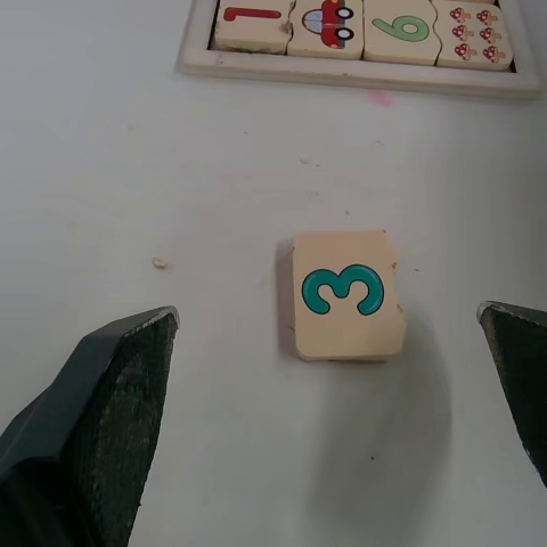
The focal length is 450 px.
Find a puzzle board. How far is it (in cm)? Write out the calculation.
Position in the image: (466, 48)
Edge pixels: (181, 49), (530, 49)
Size in the image = 530 - 181 = 349 px
Actual size ≈ 13.0 cm
Depth = focal length · actual size / size in the image = 450 · 13.0 / 349 = 16.8 cm
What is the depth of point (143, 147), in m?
0.138
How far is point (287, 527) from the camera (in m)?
0.093
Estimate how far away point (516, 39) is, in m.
0.169
